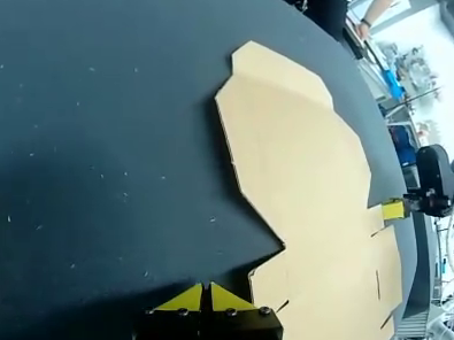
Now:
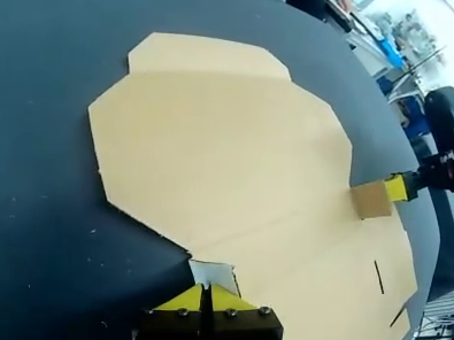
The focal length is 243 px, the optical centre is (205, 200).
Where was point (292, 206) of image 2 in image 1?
[335, 217]
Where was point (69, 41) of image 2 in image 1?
[169, 21]
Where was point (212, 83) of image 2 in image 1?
[287, 101]
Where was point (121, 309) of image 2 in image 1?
hidden
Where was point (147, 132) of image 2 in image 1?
[251, 136]
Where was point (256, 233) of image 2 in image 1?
[316, 235]
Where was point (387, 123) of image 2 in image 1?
[390, 155]
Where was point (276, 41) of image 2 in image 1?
[320, 68]
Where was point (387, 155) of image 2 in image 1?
[388, 182]
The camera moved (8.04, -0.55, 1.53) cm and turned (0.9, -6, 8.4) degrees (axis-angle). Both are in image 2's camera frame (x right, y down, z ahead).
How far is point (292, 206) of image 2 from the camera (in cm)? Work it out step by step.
In image 1: (335, 217)
Lens distortion: too large to triangulate
Depth ≈ 18.1 cm
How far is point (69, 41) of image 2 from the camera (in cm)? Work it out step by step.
In image 1: (169, 21)
Lens distortion: too large to triangulate
Depth ≈ 14.7 cm
